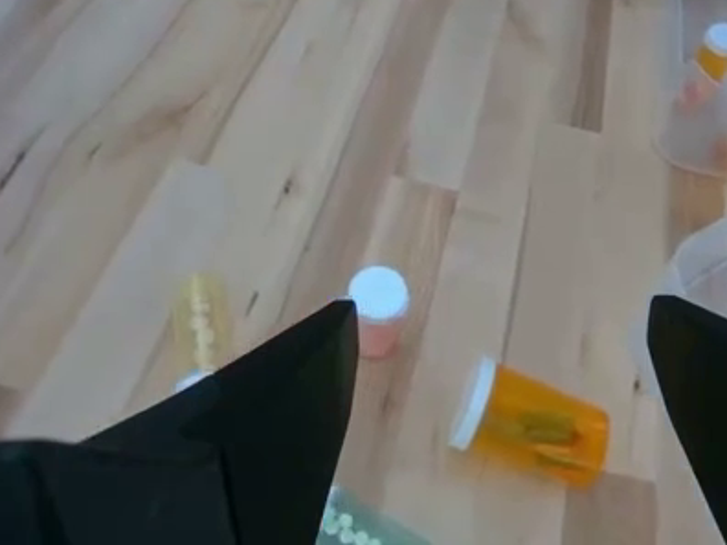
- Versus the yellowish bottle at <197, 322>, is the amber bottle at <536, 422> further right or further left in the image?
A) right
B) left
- A)
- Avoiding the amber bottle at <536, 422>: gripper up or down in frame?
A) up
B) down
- A)
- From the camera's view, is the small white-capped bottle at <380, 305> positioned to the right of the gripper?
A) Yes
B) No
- B)
